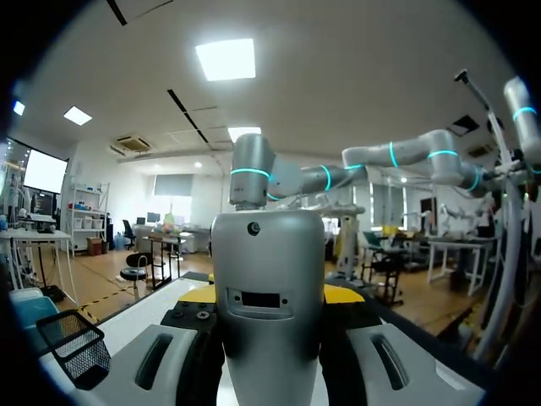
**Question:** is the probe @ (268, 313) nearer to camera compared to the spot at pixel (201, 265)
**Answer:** yes

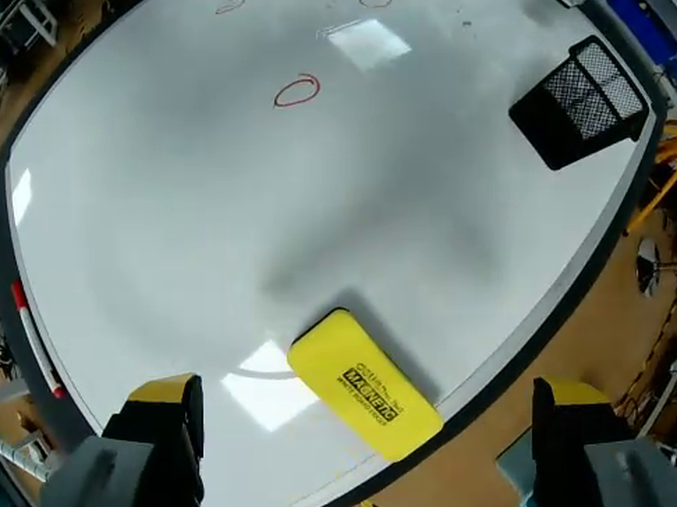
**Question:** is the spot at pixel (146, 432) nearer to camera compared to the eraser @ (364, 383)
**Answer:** yes

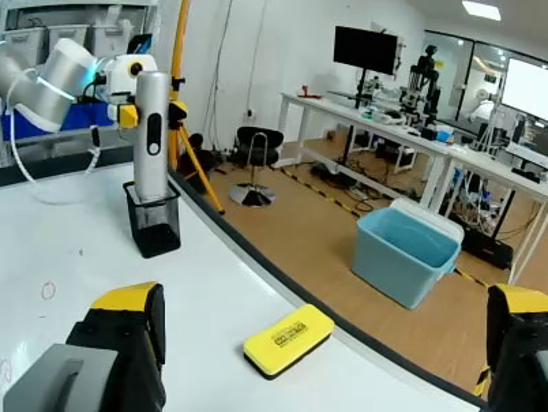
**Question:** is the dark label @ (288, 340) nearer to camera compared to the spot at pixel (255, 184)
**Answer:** yes

